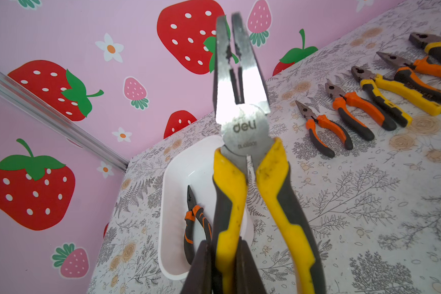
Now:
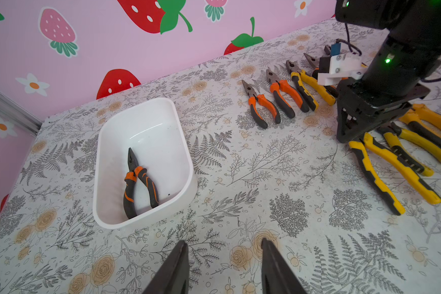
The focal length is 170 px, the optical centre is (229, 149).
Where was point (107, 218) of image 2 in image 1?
[168, 265]
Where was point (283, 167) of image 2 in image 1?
[365, 212]
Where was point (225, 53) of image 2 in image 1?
[274, 73]
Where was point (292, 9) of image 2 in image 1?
[353, 4]
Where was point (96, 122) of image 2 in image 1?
[163, 160]
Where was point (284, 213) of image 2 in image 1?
[376, 283]
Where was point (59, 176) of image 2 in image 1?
[137, 211]
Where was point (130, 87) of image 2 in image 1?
[188, 124]
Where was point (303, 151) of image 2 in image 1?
[395, 188]
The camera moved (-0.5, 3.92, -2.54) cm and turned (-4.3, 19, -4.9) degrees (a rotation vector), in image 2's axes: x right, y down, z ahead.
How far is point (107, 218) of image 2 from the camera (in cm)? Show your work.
Same point in image 1: (168, 265)
Lens distortion: small, but non-square pixels can throw off triangulation
Depth by eye ≈ 25.4 cm
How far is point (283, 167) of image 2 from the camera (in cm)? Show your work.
Same point in image 1: (365, 212)
Lens distortion: small, but non-square pixels can throw off triangulation
Depth by eye ≈ 29.6 cm
